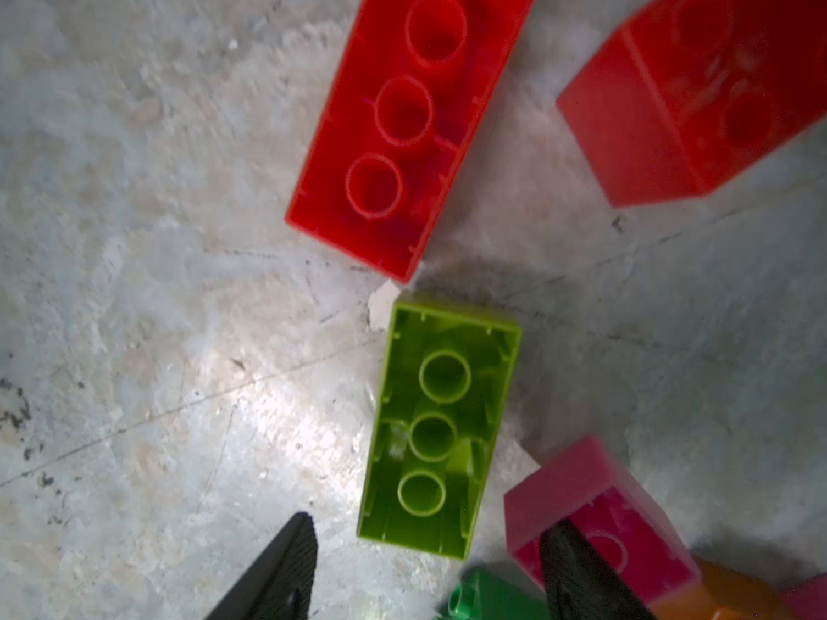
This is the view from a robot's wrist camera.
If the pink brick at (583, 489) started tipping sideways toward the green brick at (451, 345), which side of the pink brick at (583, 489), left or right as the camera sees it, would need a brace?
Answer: left
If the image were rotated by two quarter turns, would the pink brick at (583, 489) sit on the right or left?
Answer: left
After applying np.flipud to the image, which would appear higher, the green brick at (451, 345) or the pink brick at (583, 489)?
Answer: the pink brick
